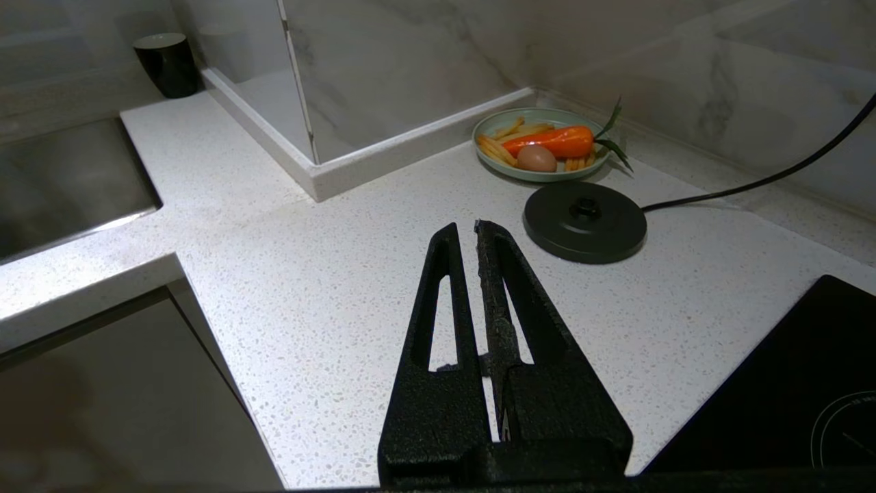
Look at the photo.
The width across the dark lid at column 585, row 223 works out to 0.14 m.
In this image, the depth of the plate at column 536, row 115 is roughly 0.69 m.
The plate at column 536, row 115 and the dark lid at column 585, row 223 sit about 0.26 m from each other.
